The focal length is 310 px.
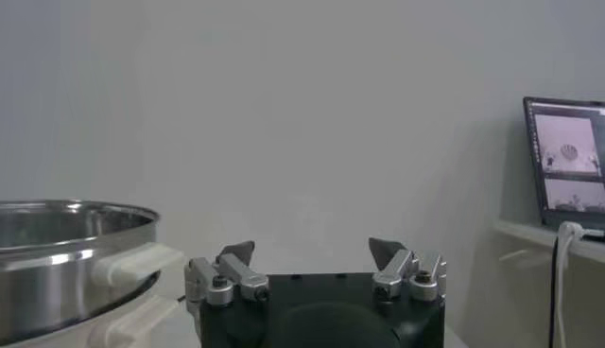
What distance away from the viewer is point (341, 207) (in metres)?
0.640

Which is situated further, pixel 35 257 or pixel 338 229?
pixel 338 229

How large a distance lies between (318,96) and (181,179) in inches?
12.44

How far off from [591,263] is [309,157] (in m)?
0.500

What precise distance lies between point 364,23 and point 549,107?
0.399 m

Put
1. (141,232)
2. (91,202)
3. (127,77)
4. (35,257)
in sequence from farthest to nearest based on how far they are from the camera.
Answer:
(127,77) → (91,202) → (141,232) → (35,257)

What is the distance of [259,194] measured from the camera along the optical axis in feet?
2.050

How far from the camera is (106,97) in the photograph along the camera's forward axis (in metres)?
0.587

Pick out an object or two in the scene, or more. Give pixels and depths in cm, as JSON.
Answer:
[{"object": "steamer", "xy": [65, 255], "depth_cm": 26.2}]

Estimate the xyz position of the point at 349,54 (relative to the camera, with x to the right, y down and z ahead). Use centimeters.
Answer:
(9.0, -25.2, 62.5)

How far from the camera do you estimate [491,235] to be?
25.69 inches

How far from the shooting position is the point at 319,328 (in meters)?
0.125

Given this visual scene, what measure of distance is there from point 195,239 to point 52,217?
0.792 ft

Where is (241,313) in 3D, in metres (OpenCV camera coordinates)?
(-0.028, 0.060, 0.139)

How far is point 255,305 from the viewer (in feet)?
0.474

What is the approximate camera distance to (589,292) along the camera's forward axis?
0.514 m

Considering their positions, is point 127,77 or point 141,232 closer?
point 141,232

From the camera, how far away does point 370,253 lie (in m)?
0.647
